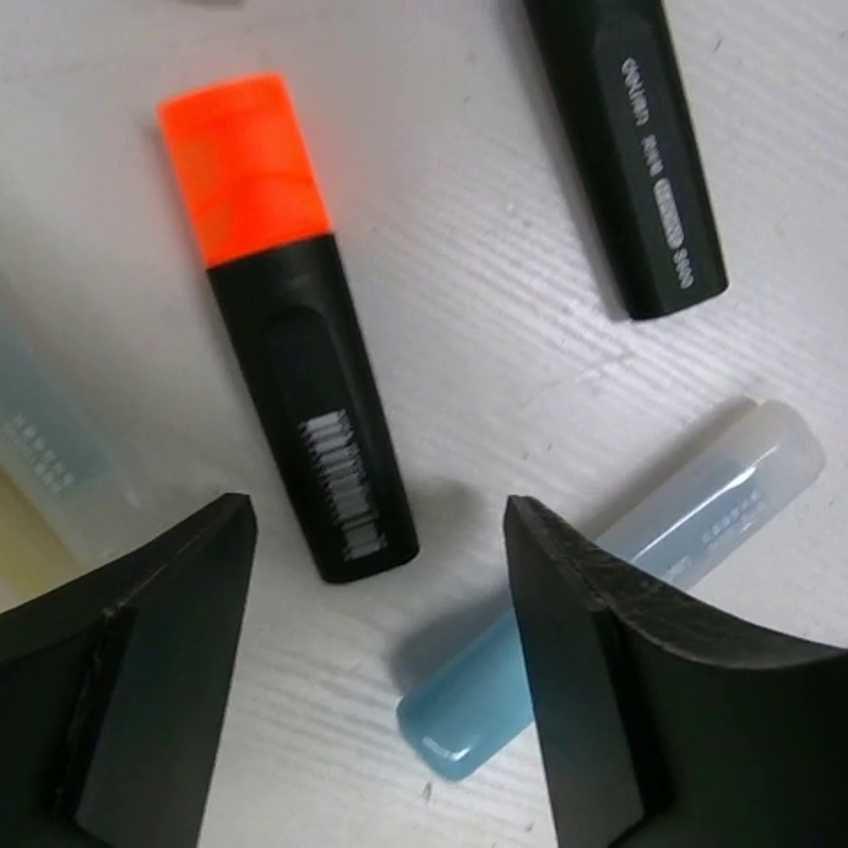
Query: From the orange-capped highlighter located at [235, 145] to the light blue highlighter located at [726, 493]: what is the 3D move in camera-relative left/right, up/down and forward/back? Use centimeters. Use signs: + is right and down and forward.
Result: [10.7, 6.9, 2.9]
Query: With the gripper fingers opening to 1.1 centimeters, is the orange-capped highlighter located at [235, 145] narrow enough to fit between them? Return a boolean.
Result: False
